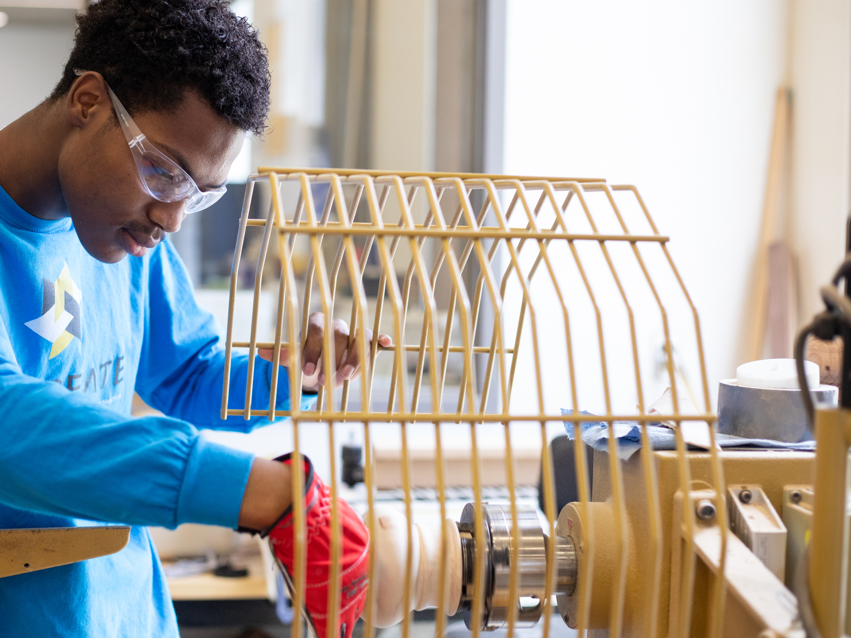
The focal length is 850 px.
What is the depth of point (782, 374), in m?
1.041
